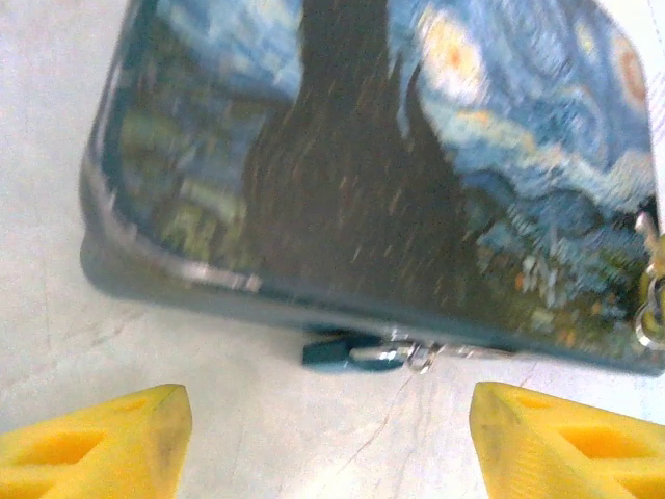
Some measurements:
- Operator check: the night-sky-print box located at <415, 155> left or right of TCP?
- Right.
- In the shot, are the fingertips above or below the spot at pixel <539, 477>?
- Above.
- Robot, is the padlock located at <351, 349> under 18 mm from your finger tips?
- No.
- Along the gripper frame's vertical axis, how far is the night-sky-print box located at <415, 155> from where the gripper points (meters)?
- 0.054 m up.
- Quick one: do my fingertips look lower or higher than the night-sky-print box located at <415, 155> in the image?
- Lower.
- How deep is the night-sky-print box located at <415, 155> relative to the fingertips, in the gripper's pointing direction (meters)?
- 0.012 m.
